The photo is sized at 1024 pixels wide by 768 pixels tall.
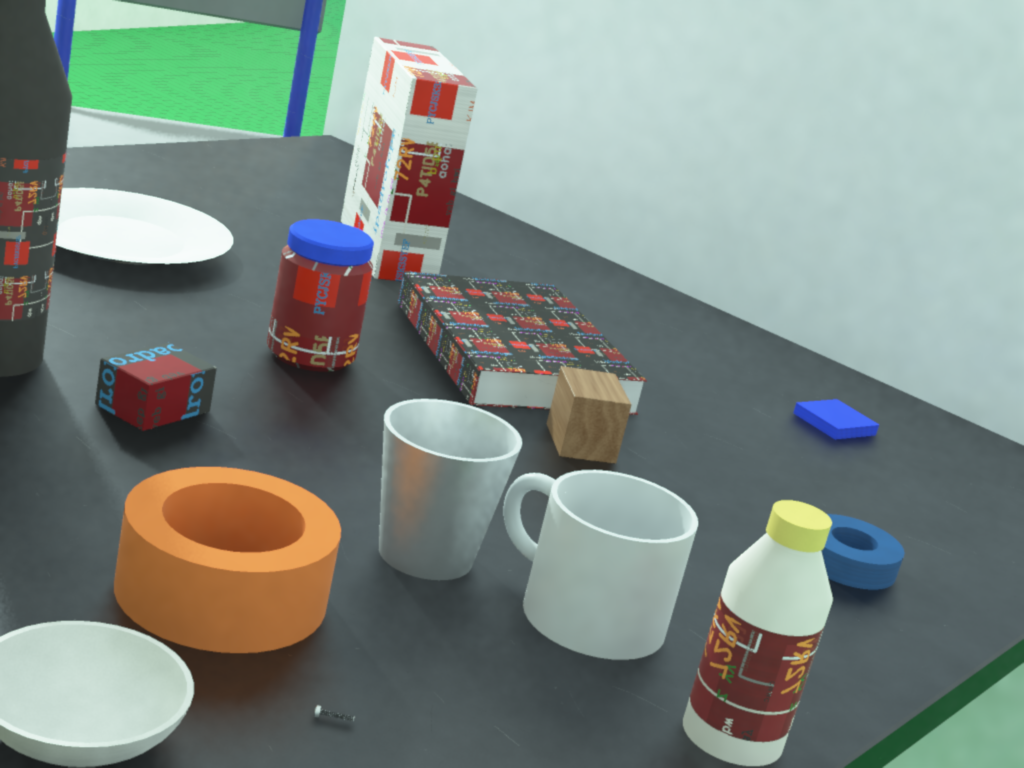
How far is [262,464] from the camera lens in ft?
3.299

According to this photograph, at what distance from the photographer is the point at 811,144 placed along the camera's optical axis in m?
1.436

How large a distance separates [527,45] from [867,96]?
391 millimetres

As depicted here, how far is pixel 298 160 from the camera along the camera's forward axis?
1.697 metres

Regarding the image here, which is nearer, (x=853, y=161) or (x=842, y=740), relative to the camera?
(x=842, y=740)

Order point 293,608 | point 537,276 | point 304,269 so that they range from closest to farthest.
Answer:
point 293,608 < point 304,269 < point 537,276

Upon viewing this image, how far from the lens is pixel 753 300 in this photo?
1.501 m

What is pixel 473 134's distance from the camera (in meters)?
1.691

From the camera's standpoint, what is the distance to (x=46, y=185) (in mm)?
1007

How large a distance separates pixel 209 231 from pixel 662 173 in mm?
453

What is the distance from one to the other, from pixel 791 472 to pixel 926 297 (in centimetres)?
29.4

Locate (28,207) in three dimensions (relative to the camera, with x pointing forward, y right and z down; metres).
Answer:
(1.003, -0.309, -0.113)

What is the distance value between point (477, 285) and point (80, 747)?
73.3 cm

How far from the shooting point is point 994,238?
52.75 inches

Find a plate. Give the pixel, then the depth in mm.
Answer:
(137,228), 1364 mm

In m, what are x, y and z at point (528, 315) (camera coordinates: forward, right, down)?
(1.295, 0.014, -0.057)

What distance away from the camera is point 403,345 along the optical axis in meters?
1.254
